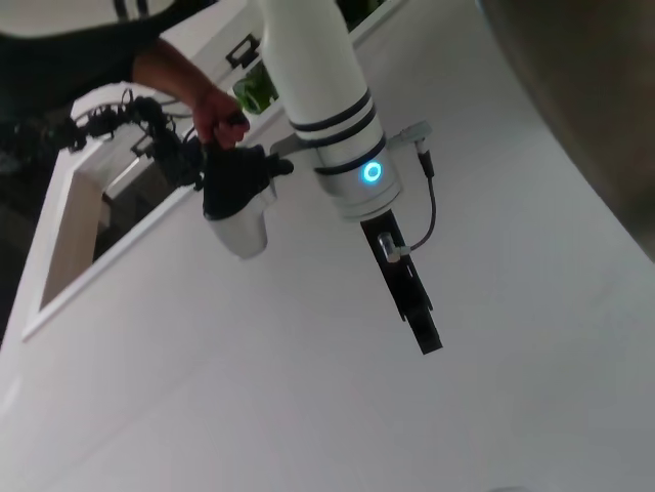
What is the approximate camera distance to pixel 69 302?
44.58 inches

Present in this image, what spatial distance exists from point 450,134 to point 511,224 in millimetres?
169

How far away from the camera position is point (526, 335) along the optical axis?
55.8 cm

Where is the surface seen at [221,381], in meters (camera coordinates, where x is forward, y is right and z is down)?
(0.771, -0.122, 0.164)

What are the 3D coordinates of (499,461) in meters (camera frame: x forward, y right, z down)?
(0.514, 0.146, 0.174)

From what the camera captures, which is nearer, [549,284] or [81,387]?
[549,284]

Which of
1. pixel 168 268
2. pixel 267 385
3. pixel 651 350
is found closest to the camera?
pixel 651 350

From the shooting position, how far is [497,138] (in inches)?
27.49

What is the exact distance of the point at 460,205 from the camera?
68.2 centimetres

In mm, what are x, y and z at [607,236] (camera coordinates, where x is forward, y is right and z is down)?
(562, 256, -11)

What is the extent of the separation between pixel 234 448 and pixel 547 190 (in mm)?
432

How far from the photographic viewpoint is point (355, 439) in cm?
60.3

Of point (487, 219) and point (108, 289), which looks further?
point (108, 289)

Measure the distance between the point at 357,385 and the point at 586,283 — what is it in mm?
239

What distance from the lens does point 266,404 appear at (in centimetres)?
70.2

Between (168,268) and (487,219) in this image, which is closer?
(487,219)

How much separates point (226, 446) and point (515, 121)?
487mm

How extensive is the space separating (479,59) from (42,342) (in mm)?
871

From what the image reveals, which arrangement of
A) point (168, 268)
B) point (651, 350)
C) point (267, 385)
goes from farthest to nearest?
point (168, 268) → point (267, 385) → point (651, 350)

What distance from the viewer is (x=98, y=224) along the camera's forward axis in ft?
4.894

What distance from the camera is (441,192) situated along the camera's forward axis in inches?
27.91

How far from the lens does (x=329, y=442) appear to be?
62.0cm

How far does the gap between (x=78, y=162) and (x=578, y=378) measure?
1300 mm
